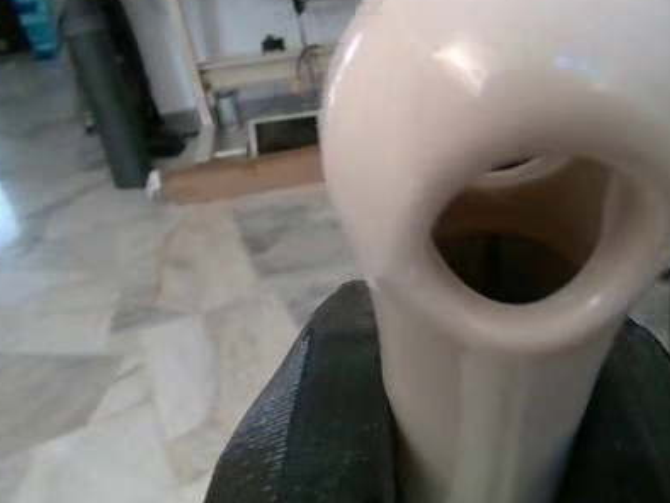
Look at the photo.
The camera sees the point at column 99, row 403 at a depth of 1.23 meters.
In camera coordinates, the point at column 359, row 359 has a depth of 0.07 meters.
The distance between the lens and the point at column 390, row 447 is 0.07 meters.
The point at column 385, row 359 and the point at column 390, row 447 sit about 0.01 meters from each other.
In this image, the depth of the point at column 385, row 359 is roughly 0.06 meters.
The point at column 519, row 459 appears at a camera distance of 0.07 meters.
